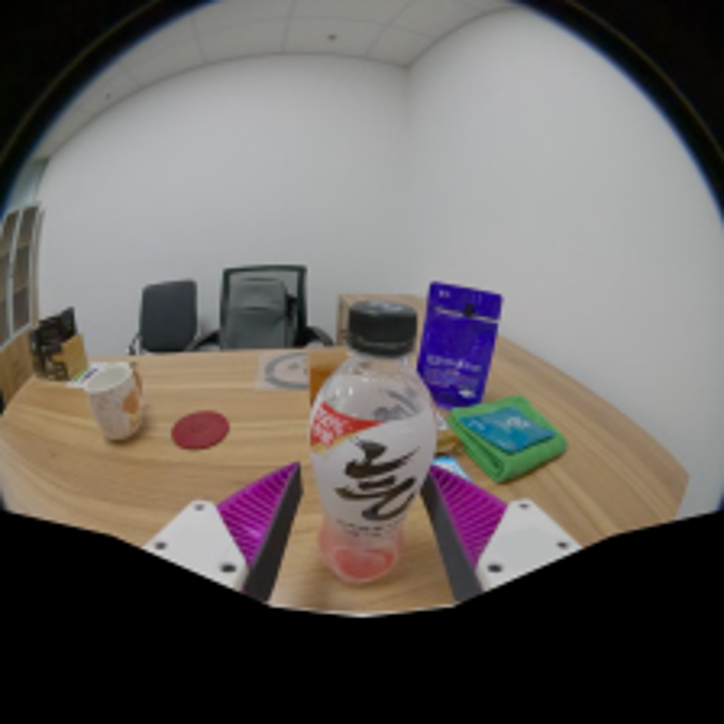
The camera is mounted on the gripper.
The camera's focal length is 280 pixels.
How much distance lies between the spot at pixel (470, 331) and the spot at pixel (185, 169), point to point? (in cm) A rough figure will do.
approx 183 cm

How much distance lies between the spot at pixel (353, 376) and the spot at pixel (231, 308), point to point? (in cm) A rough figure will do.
approx 117 cm

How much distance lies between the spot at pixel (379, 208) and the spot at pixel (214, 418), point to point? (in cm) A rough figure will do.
approx 161 cm

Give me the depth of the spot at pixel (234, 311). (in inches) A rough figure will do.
I'd say 44 in.

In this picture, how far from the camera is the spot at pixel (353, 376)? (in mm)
About 120 mm from the camera.

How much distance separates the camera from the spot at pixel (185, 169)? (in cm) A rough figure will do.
Around 114 cm.

